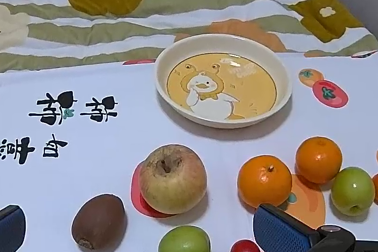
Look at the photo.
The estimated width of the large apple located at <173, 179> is seven centimetres.
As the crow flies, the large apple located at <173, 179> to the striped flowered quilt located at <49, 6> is ninety-one centimetres.
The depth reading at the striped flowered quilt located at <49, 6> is one hundred seven centimetres.
